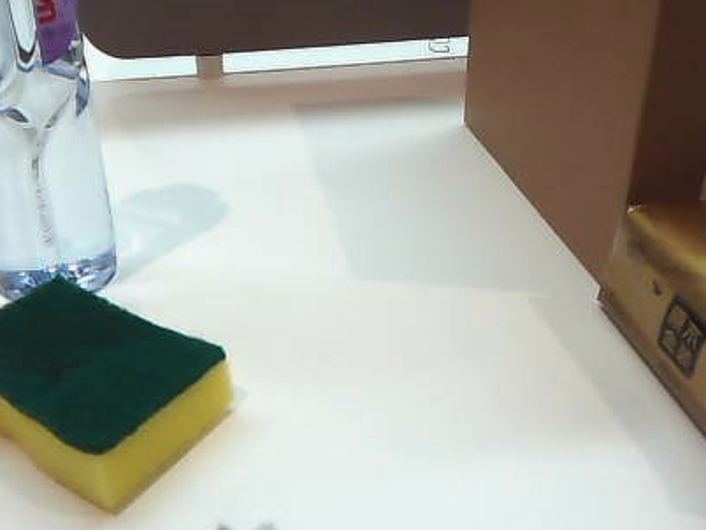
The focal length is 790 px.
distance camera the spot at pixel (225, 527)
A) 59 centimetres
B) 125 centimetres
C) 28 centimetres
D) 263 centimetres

C) 28 centimetres

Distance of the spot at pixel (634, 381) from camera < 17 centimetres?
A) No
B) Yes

A) No

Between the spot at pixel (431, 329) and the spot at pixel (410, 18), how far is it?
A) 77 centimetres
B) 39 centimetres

B) 39 centimetres

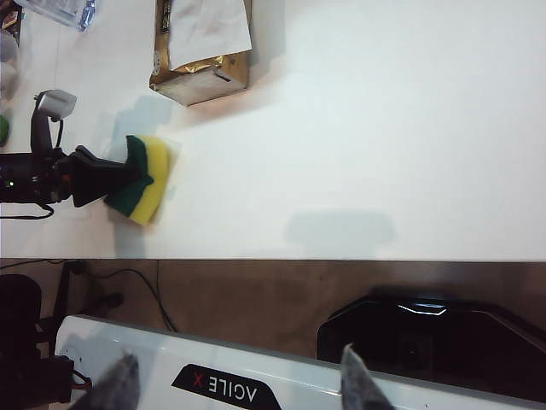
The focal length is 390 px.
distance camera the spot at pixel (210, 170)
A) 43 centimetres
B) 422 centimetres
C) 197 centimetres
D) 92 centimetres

A) 43 centimetres

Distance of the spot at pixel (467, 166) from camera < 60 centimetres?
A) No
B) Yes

B) Yes

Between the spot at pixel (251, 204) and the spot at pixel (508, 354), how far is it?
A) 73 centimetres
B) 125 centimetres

A) 73 centimetres

